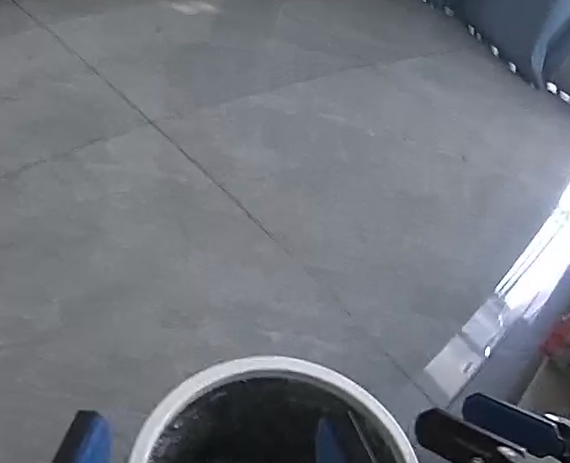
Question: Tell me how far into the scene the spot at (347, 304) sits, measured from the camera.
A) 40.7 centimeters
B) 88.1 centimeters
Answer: B)

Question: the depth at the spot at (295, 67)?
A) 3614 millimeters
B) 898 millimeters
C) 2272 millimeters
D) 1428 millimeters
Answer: D)

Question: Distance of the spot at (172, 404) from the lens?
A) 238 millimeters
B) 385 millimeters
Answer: B)

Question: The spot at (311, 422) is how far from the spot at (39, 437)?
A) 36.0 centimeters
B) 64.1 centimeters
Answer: A)

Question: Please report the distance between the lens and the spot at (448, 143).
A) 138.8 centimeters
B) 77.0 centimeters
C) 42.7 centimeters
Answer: A)

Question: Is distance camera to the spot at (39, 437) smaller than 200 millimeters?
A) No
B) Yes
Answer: A)

